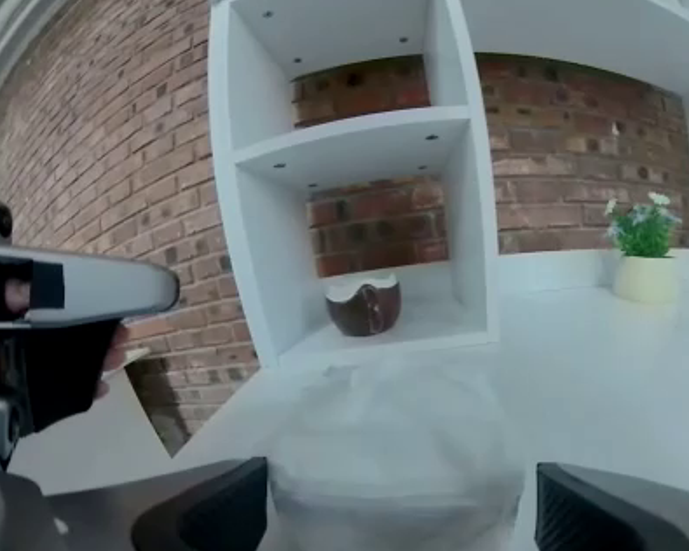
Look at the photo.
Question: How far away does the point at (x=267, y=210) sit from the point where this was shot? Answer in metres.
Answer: It's roughly 0.359 m from the lens.

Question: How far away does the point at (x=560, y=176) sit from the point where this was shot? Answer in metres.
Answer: It's roughly 0.476 m from the lens.

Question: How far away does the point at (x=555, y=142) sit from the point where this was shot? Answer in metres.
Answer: It's roughly 0.469 m from the lens.

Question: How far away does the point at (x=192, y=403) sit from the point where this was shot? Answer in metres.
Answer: It's roughly 0.743 m from the lens.

